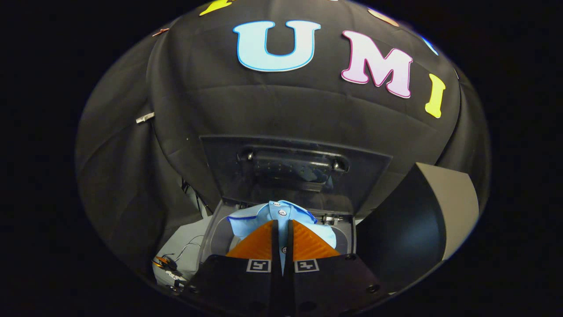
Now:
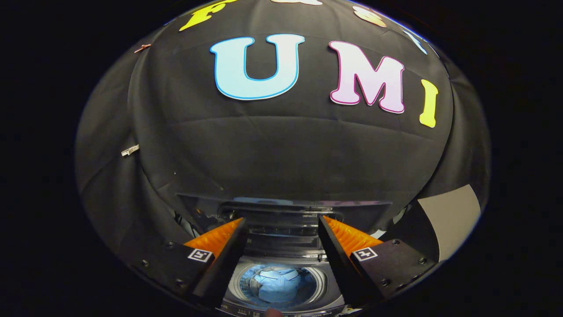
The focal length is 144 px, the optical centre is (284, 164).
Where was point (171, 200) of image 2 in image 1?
[181, 166]
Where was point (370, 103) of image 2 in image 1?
[378, 84]
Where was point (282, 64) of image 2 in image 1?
[299, 45]
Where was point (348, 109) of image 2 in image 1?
[357, 87]
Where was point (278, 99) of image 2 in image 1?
[293, 72]
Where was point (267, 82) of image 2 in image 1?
[285, 58]
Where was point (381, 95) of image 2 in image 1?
[388, 79]
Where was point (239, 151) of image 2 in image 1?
[253, 117]
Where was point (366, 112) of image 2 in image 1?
[374, 92]
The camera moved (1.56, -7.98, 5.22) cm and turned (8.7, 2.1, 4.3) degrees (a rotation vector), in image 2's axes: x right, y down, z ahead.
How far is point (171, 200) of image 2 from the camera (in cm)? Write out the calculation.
In image 1: (181, 166)
Lens distortion: too large to triangulate
Depth ≈ 69.0 cm
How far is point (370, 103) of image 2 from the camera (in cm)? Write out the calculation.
In image 1: (378, 84)
Lens distortion: too large to triangulate
Depth ≈ 47.1 cm
